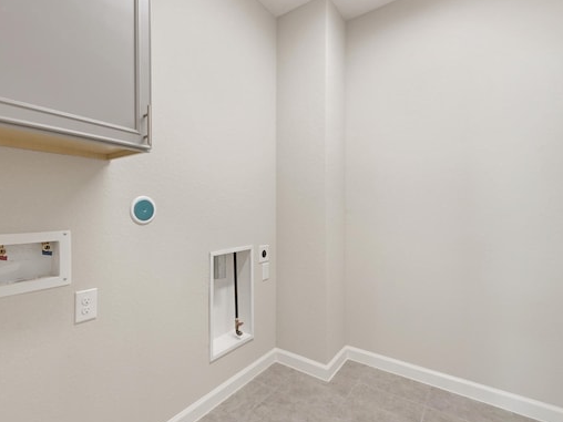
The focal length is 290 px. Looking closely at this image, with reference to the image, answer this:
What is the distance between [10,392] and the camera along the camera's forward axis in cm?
98

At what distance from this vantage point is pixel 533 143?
6.05 feet

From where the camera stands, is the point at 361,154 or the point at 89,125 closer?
the point at 89,125

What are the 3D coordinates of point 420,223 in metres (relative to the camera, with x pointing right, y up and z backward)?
(0.98, -0.09, -2.17)

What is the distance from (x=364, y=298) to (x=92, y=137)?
2161 millimetres

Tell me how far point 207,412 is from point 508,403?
1834 millimetres

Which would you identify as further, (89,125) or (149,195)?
(149,195)

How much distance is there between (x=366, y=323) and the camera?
2.38 meters

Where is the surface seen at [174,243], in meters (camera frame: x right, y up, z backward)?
(-0.58, -0.17, -1.56)

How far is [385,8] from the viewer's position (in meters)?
2.30

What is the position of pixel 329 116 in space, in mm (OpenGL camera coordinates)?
(339, 682, -2168)

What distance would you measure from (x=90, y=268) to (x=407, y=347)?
7.08ft

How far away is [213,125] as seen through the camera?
1.79m

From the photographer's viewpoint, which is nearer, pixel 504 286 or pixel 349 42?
pixel 504 286

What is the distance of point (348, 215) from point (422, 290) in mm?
757

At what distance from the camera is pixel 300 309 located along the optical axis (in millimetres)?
2265

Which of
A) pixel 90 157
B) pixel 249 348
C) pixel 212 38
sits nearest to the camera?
pixel 90 157

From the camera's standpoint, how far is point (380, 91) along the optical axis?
232 cm

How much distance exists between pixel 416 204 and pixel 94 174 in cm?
201

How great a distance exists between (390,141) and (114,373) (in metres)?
2.25

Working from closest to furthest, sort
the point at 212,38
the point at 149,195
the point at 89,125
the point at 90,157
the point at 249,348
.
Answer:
1. the point at 89,125
2. the point at 90,157
3. the point at 149,195
4. the point at 212,38
5. the point at 249,348

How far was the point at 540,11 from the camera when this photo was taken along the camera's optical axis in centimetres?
184

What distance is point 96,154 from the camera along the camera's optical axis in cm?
118
